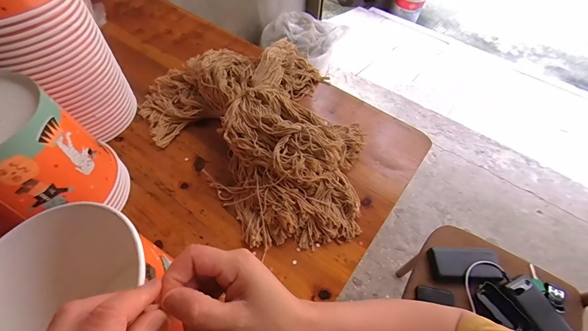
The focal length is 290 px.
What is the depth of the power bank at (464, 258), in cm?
67.2
